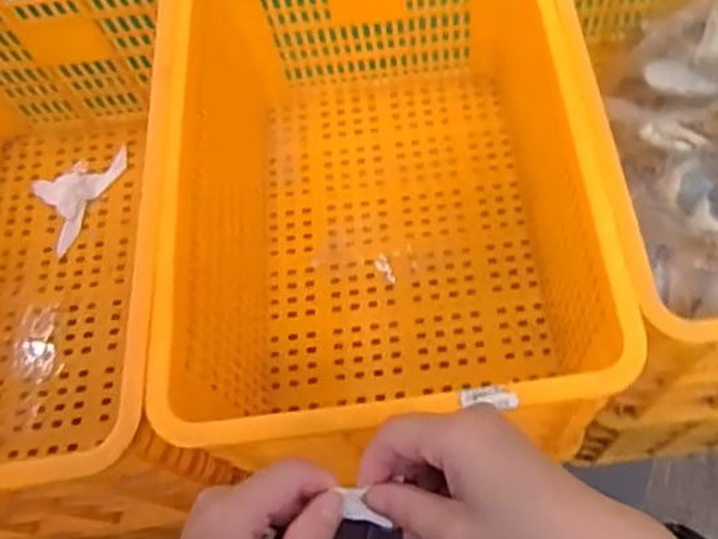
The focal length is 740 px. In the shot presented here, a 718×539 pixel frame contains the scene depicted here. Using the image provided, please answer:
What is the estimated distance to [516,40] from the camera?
40.35 inches

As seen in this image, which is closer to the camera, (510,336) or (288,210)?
(510,336)

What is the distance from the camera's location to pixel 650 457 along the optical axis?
125.6cm

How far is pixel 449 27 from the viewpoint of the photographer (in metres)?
1.061

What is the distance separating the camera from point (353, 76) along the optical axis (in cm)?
114.4

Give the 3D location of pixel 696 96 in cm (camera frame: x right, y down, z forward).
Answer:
(40.9, -21.0, 84.4)

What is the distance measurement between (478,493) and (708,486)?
1.080m

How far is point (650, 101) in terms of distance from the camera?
0.887m

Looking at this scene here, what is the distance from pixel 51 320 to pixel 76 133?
305mm

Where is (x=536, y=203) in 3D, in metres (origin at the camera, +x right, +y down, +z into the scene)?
(0.260, -0.100, 1.053)

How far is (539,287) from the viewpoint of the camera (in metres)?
1.026

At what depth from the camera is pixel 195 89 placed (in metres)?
0.821

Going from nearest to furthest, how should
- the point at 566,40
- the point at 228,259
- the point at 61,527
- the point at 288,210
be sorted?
1. the point at 566,40
2. the point at 228,259
3. the point at 61,527
4. the point at 288,210

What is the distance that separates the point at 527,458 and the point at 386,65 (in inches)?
34.95

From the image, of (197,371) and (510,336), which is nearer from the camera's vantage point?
(197,371)

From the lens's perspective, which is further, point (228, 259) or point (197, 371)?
point (228, 259)

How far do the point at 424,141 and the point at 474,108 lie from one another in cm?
9.8

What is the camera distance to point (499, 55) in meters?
1.079

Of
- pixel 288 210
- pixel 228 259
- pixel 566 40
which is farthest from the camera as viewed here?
pixel 288 210

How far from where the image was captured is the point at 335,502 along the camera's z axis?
0.384 metres

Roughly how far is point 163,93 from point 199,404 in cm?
31.4

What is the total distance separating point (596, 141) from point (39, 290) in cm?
80.8

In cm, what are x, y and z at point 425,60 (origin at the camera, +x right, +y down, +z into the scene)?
(10.8, -33.3, 112.6)
